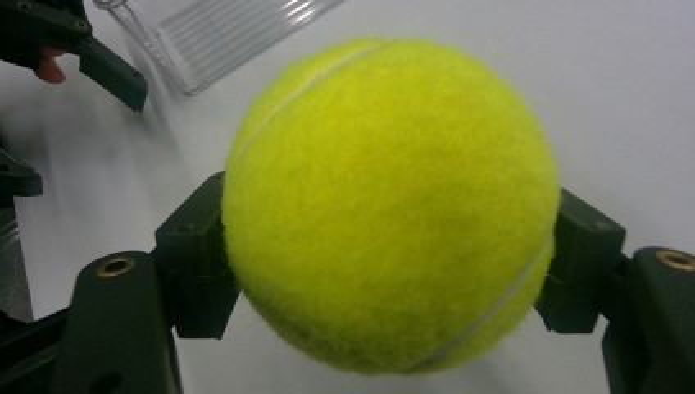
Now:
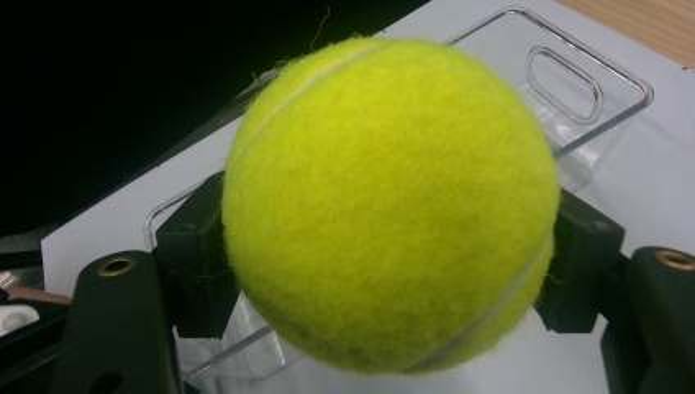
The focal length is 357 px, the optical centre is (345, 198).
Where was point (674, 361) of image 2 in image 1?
on the gripper
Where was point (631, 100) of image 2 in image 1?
out of view
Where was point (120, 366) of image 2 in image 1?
on the gripper
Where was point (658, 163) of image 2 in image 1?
out of view
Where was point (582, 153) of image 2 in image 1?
out of view
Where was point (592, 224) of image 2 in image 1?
on the gripper
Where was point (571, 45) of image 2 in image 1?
out of view
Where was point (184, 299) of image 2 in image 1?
on the gripper
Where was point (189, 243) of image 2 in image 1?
on the gripper
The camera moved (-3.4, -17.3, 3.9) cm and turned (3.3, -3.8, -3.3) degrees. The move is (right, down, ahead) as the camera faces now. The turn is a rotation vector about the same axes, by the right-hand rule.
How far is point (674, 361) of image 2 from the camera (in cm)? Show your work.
Same point in image 1: it moves with the camera, so can't triangulate
Estimated depth ≈ 5.2 cm
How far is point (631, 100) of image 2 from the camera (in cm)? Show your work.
Same point in image 1: out of view, so can't triangulate
Estimated depth ≈ 17.4 cm
